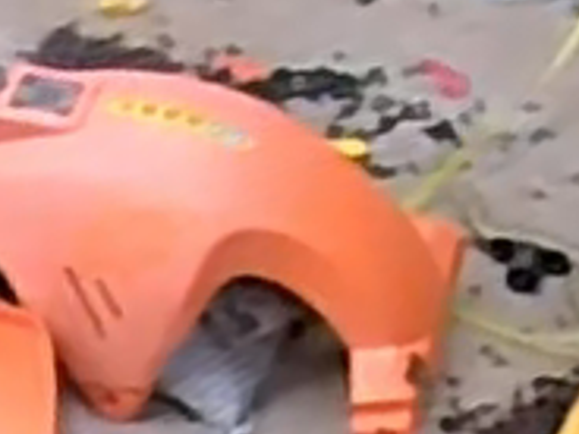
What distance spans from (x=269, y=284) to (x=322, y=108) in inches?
18.20

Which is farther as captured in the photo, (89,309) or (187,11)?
(187,11)

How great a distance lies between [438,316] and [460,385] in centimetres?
7.8

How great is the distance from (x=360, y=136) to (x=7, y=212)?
0.51 meters

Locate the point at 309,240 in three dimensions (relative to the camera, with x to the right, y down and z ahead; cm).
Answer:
(1.5, 1.7, 149.4)

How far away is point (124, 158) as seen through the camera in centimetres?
146.8

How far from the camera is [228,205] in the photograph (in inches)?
58.04

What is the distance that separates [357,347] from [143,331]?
164mm

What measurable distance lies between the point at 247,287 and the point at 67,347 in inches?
5.60

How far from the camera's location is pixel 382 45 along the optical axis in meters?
2.09

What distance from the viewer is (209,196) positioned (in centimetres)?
146.7

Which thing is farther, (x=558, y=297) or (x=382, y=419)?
(x=558, y=297)

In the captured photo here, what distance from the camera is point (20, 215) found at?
151.1 cm

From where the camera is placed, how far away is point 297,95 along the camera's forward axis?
196.4cm

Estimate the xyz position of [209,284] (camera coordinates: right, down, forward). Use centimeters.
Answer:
(-6.0, 5.0, 149.9)

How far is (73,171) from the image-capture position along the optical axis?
4.861 ft

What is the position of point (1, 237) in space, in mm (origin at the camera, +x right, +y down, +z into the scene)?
(-219, 15, 1524)

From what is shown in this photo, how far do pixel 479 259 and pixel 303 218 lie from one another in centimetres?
29.3

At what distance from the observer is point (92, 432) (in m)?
1.51

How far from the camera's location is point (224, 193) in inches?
57.92

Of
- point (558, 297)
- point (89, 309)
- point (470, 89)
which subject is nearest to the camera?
point (89, 309)

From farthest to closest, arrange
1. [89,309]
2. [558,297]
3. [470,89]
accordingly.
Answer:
[470,89] > [558,297] > [89,309]
